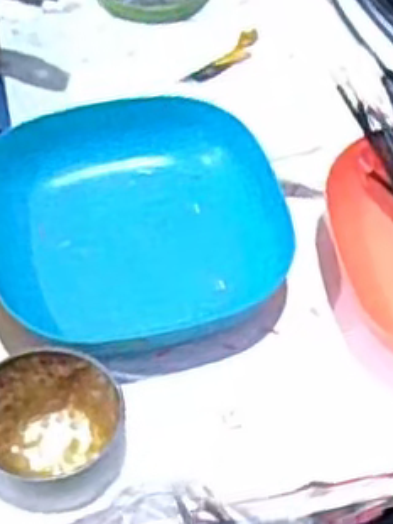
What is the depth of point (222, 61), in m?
0.577
